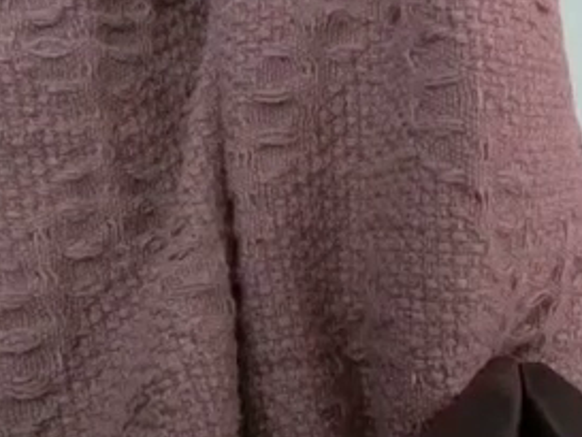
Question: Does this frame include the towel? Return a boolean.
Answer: True

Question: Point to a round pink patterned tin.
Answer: Not found

